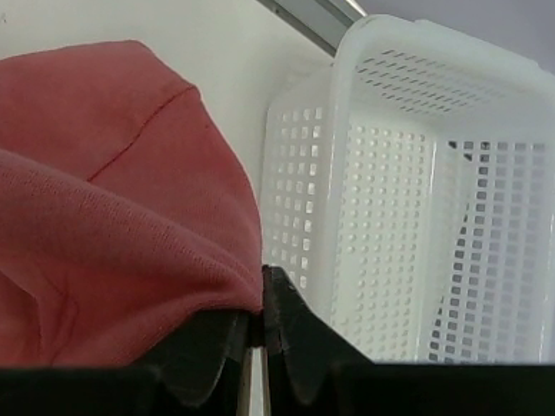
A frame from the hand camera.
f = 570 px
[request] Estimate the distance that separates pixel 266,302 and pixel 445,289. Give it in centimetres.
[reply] approximately 44.5 centimeters
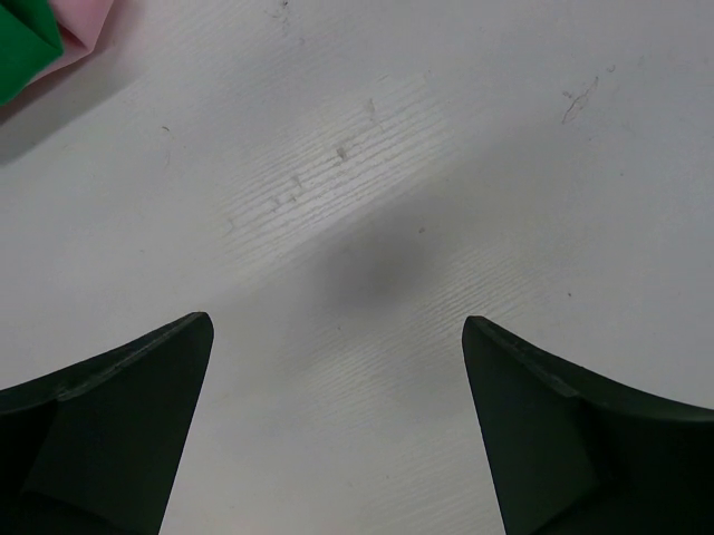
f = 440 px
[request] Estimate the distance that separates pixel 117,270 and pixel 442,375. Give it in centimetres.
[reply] approximately 20.7 centimeters
